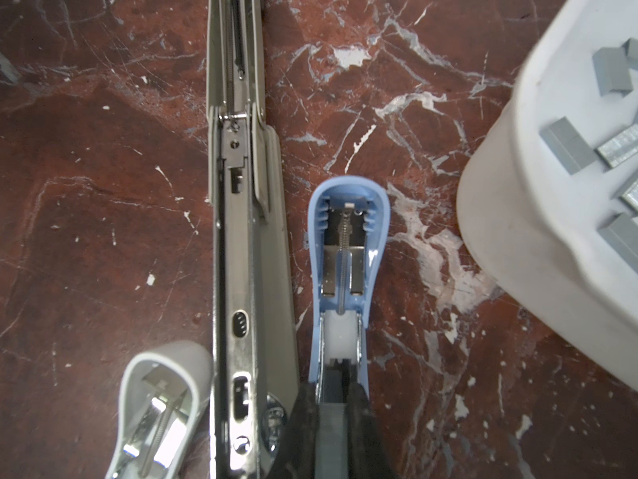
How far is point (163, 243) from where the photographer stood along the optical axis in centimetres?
13.9

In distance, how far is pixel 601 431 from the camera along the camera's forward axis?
115 mm

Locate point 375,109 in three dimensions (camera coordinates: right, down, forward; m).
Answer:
(0.032, -0.069, 0.153)

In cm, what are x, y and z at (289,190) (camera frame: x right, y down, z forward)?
(-1.5, -2.4, 14.3)

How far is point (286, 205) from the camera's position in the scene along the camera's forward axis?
14.2 centimetres

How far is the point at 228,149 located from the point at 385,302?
0.097 metres

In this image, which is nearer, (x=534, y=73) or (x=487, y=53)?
(x=534, y=73)

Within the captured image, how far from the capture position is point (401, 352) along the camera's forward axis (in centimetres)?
12.4

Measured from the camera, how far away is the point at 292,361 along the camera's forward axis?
0.120m

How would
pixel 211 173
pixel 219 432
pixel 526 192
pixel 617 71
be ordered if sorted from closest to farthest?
pixel 526 192 < pixel 219 432 < pixel 211 173 < pixel 617 71

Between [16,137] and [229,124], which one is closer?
[229,124]

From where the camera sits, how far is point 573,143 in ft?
0.446

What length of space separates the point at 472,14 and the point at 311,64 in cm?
10.6

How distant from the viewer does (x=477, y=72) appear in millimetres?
156

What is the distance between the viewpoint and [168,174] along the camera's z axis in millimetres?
147

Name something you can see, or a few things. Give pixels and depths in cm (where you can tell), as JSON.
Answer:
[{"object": "small white stapler", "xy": [158, 398], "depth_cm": 9.0}, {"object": "staples", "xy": [632, 244], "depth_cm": 12.4}, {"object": "blue stapler", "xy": [344, 232]}, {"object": "white tub", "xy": [506, 232], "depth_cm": 9.3}]

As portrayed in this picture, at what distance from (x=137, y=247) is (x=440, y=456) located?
16.9cm

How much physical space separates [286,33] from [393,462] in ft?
0.721
